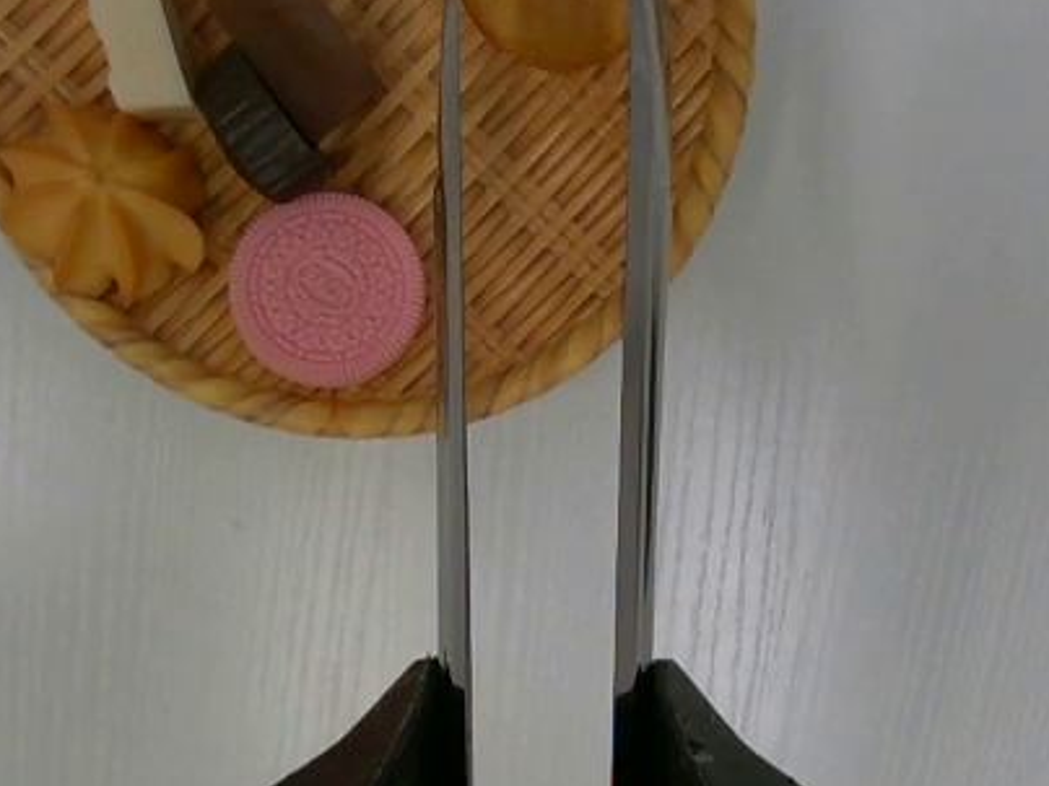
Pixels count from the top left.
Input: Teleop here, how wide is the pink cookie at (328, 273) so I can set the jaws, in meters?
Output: 0.043 meters
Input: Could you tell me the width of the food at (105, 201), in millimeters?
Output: 40 millimeters
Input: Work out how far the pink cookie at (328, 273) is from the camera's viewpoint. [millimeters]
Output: 229 millimeters
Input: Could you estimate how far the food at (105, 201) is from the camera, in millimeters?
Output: 214 millimeters
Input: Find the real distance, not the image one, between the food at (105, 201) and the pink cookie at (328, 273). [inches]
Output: 1.9 inches
